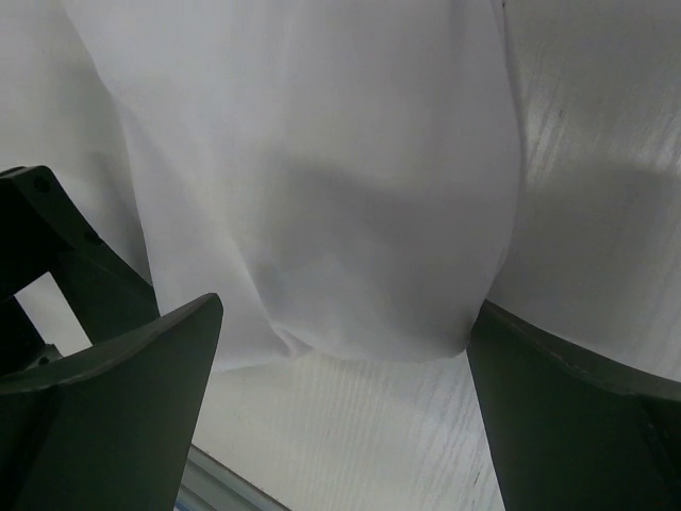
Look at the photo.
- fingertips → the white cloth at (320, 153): 0.057 meters.
